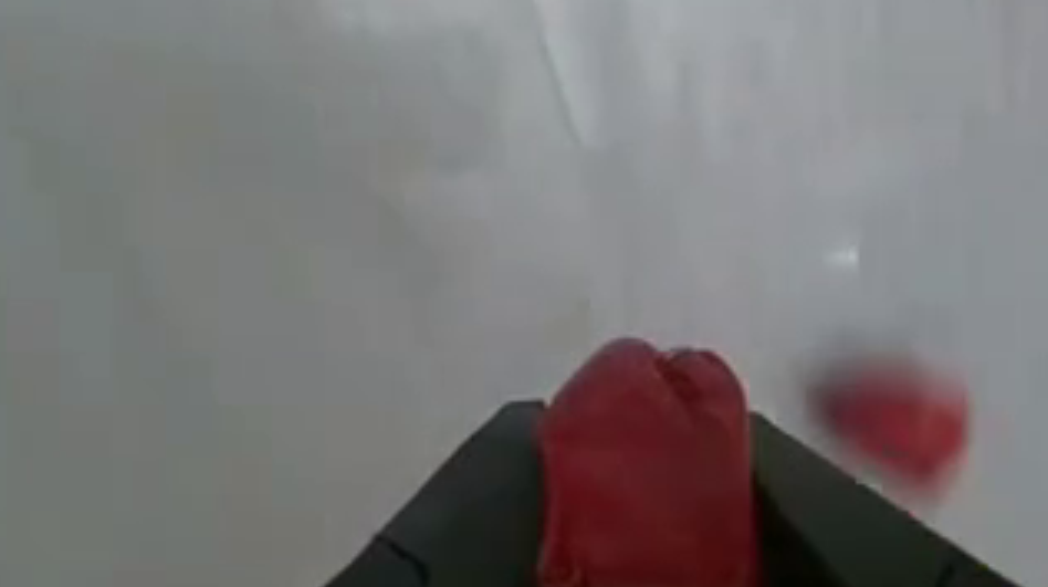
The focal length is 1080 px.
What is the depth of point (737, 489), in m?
0.084
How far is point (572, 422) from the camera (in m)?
0.088
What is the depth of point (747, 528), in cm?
8.2
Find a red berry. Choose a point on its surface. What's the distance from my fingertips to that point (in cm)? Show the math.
Where the fingertips would meet: at (650, 445), depth ≈ 10.9 cm
Red berry: at (645, 519), depth ≈ 7.8 cm
Ahead = object depth - fingertip depth = 7.8 - 10.9 = -3.1 cm
Right of the fingertips ≈ -0.3 cm
Down from the fingertips ≈ 0.0 cm
Distance = √(ahead² + right² + down²) = √((-3.1)² + (-0.3)² + 0.0²) = 3.1 cm
